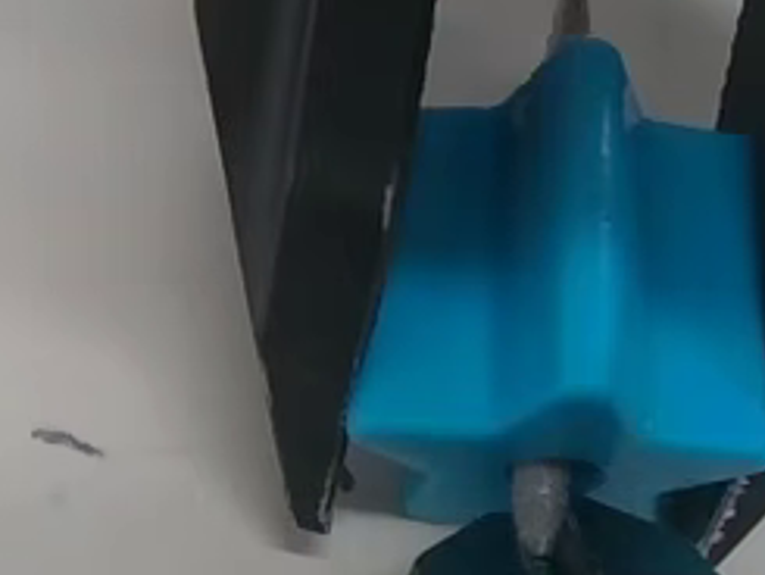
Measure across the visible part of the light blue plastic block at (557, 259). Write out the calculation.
Real size ≈ 3.1 cm
Edge pixels: (550, 55), (564, 458)
Size in pixels = √((564 - 550)² + (458 - 55)²) = 403 px
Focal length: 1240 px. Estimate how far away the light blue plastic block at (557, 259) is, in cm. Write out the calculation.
Distance = focal length · real size / size in pixels = 1240 · 3.1 / 403 = 9.5 cm
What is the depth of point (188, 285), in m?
0.120
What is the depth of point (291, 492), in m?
0.101
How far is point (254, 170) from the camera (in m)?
0.089
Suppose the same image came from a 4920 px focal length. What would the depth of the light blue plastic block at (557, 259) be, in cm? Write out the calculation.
Distance = focal length · real size / size in pixels = 4920 · 3.1 / 403 = 37.8 cm
